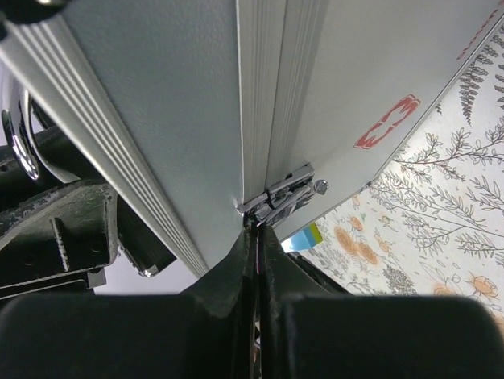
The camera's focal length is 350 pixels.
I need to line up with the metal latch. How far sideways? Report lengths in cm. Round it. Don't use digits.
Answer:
one centimetre right
